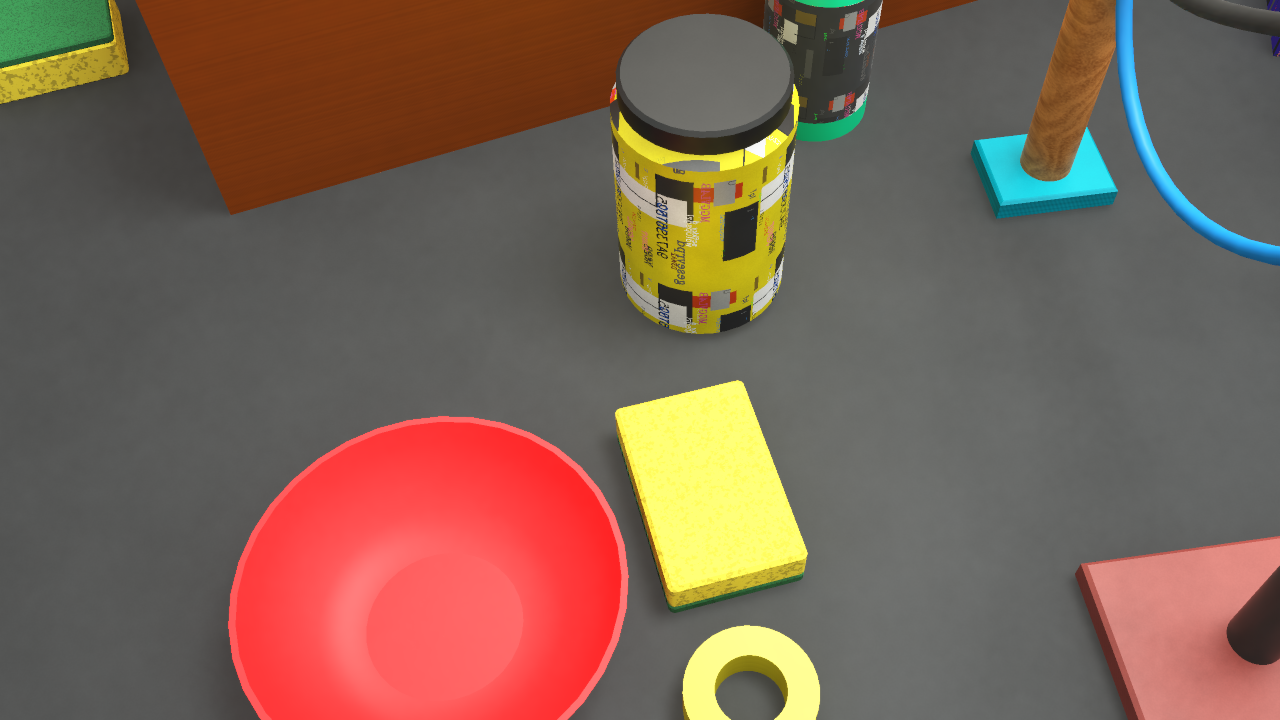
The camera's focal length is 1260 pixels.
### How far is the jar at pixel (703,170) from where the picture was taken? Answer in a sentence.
It's about 22.4 inches away.

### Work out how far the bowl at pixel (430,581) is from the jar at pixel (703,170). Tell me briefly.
Just about 9.1 inches.

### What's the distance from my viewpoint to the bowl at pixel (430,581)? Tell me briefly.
23.5 inches, roughly.

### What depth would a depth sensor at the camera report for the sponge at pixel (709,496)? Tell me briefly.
Roughly 23.4 inches from the viewpoint.

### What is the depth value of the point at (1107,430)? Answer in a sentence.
The camera is 25.1 inches from the point at (1107,430).

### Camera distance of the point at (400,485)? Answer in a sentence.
Its depth is about 23.9 inches.

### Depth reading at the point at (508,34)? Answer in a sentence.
It's about 27.9 inches away.

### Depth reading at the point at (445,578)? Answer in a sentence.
The depth is 23.5 inches.

